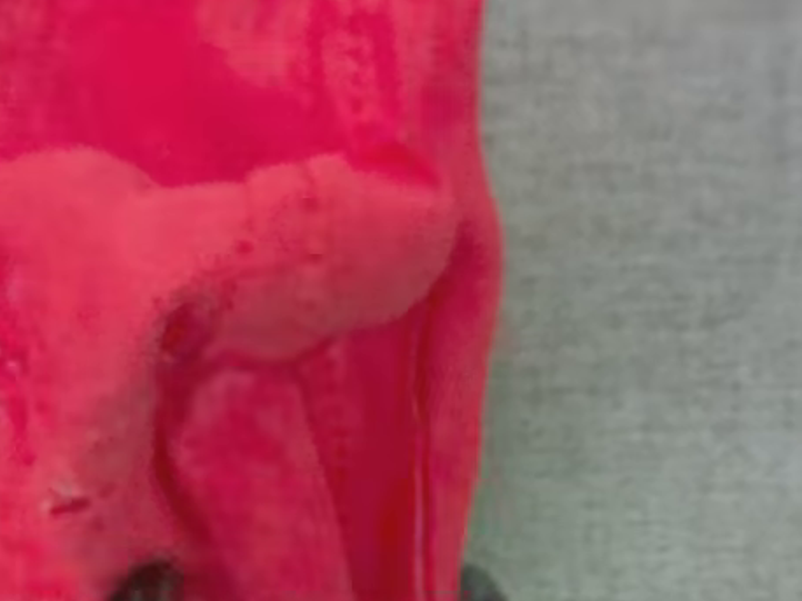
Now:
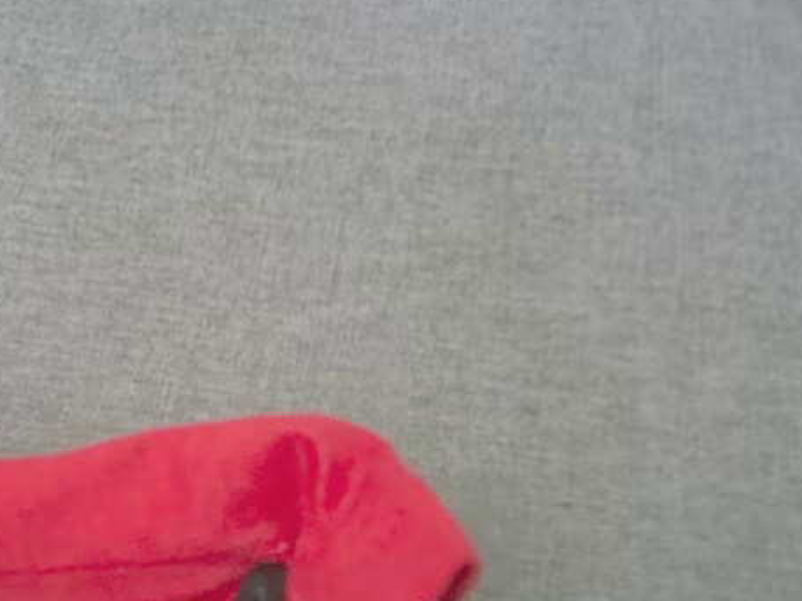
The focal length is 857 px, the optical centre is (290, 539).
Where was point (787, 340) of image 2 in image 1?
out of view
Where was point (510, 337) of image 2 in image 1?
out of view
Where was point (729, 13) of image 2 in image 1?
out of view
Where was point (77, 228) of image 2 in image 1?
out of view
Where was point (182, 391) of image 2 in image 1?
out of view
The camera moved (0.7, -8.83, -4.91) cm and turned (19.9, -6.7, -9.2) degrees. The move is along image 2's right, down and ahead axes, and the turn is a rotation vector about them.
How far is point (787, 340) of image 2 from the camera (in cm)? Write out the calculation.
Match in image 1: out of view, so can't triangulate
Depth: about 18.1 cm
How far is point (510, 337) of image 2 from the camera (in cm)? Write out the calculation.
Match in image 1: out of view, so can't triangulate
Depth: about 18.4 cm
